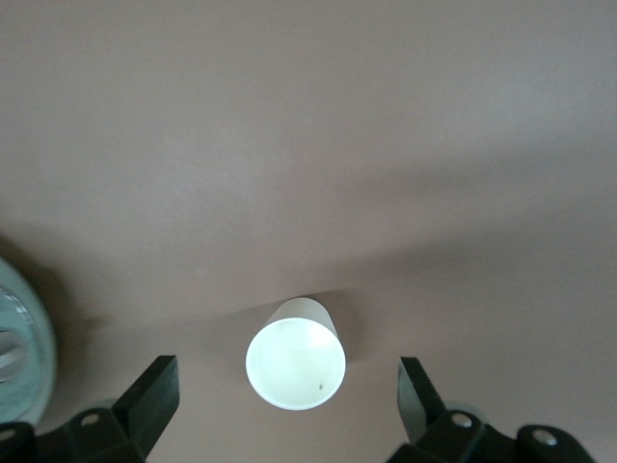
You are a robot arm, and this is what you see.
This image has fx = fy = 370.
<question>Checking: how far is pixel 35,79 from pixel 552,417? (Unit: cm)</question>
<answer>About 60 cm apart.</answer>
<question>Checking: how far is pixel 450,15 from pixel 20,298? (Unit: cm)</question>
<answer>About 46 cm apart.</answer>
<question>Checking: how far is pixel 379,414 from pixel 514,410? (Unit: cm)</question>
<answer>About 14 cm apart.</answer>
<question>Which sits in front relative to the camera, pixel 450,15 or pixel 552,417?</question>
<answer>Should be pixel 450,15.</answer>
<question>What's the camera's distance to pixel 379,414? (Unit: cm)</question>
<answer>I'd estimate 38 cm.</answer>
